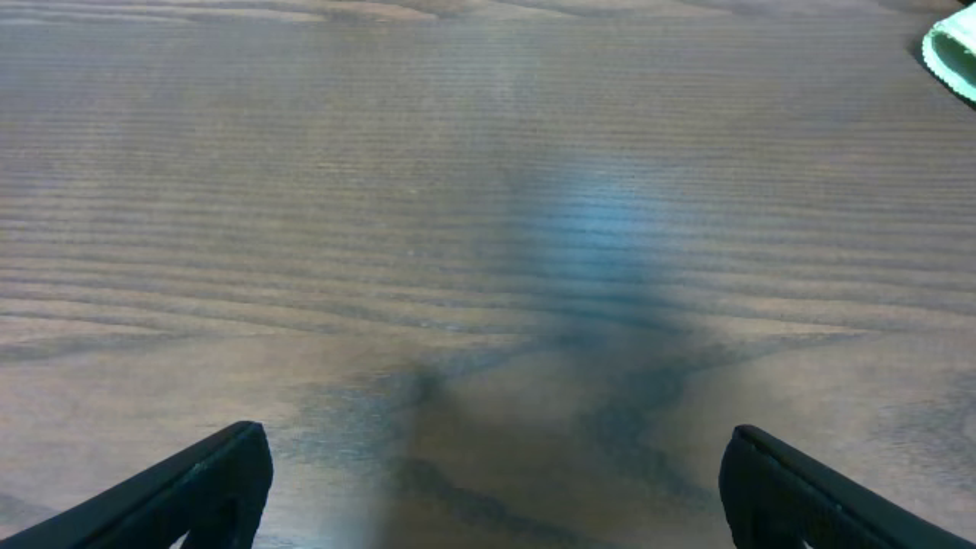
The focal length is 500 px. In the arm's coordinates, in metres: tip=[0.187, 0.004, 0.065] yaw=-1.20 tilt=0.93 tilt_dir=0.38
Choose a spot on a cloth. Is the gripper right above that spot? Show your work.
Cloth: at (952, 57)
Spot straight below the gripper: (491, 484)
Gap right in the picture ~ 0.225 m
Gap up in the picture ~ 0.193 m
Picture right, in the arm's axes = (cos(yaw), sin(yaw)) = (cos(-1.20), sin(-1.20)) = (0.362, -0.932)
Picture up, in the arm's axes = (-sin(yaw), cos(yaw)) = (0.932, 0.362)
Move = gap right * picture right + gap up * picture up = 0.225 * (0.362, -0.932) + 0.193 * (0.932, 0.362) = (0.261, -0.140) m
Target = tip + move = (0.187, 0.004) + (0.261, -0.140) = (0.448, -0.136) m
Distance to move = sqrt(0.261**2 + (-0.140)**2) = 0.296 m
Lined up (within 0.02 m)? 0.296 >= 0.02, so no
